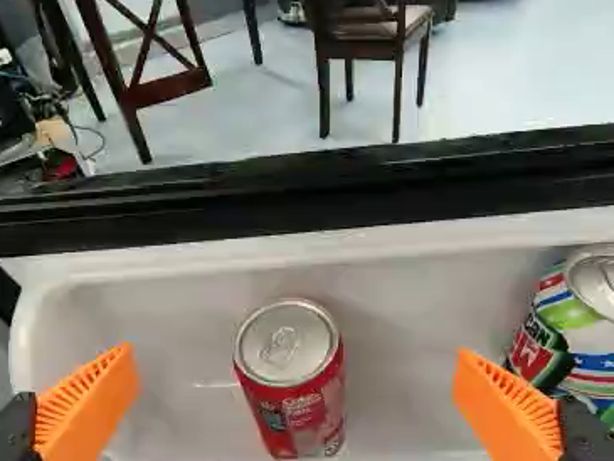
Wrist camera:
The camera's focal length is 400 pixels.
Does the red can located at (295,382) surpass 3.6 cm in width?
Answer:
yes
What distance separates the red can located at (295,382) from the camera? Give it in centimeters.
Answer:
Maybe 18.5 cm.
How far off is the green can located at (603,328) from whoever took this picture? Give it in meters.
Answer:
I'd estimate 0.174 m.
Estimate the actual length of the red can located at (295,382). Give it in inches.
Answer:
around 3.7 in
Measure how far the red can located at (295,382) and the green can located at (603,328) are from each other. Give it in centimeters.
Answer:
~13.7 cm
